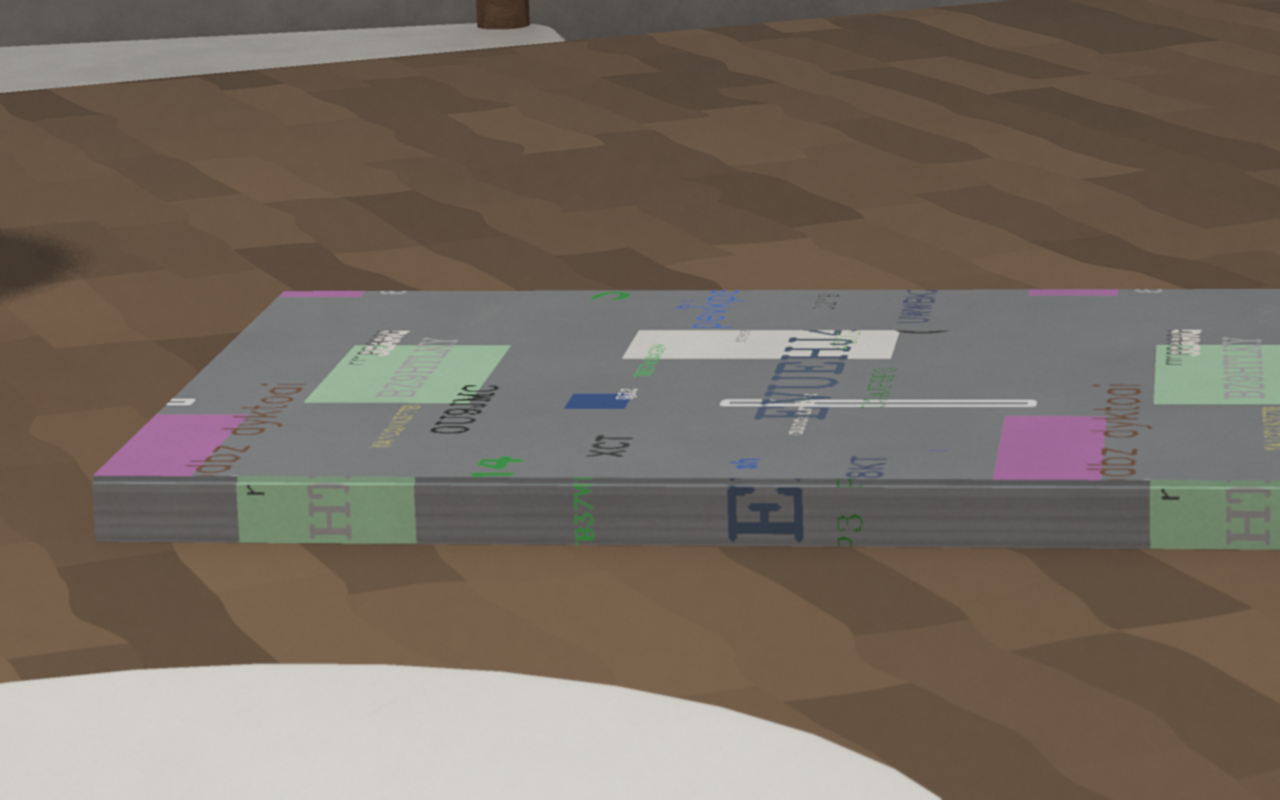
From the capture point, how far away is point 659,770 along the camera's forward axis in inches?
17.69

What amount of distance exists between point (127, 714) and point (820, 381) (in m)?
0.20

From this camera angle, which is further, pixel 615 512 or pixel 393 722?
pixel 615 512

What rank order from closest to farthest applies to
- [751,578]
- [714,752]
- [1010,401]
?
[714,752] < [751,578] < [1010,401]

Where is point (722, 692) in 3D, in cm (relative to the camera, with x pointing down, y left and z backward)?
(3.8, -1.1, -52.0)

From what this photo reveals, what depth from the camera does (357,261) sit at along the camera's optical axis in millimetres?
798

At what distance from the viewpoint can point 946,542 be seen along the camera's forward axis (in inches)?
22.95

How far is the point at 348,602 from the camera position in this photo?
22.27 inches

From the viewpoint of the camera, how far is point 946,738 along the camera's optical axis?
499 millimetres

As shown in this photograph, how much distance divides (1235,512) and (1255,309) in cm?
11.4

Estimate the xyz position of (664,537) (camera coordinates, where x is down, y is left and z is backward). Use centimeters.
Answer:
(2.0, -0.4, -58.9)

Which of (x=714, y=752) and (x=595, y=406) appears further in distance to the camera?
(x=595, y=406)

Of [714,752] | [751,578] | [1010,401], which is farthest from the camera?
[1010,401]

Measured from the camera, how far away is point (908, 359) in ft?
2.15

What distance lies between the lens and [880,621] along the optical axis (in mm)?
548

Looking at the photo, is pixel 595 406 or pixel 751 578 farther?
pixel 595 406

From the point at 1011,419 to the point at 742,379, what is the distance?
0.05 metres

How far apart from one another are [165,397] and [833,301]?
0.387 feet

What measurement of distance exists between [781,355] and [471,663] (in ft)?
0.46

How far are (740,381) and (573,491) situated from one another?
0.06 m

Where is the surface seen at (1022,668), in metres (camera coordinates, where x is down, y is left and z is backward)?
(0.035, -0.050, -0.526)

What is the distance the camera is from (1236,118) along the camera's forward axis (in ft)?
3.04

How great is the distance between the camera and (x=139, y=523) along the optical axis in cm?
59.9
